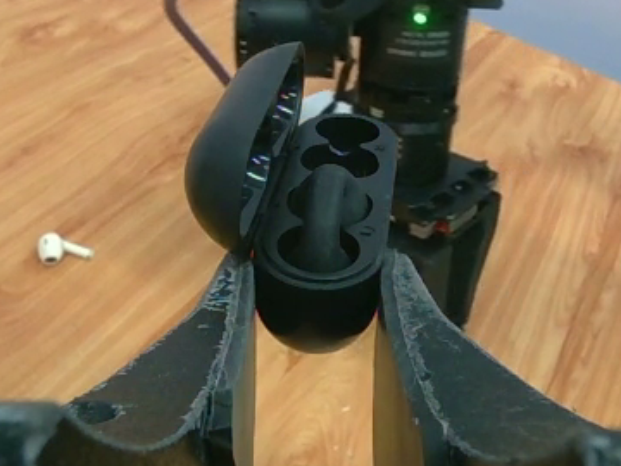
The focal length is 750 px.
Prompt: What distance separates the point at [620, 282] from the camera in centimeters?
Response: 53.1

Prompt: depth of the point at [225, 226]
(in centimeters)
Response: 12.6

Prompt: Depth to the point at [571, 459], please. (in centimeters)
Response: 4.0

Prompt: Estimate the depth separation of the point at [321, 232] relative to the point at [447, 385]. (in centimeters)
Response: 4.7

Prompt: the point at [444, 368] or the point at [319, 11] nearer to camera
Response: point at [444, 368]

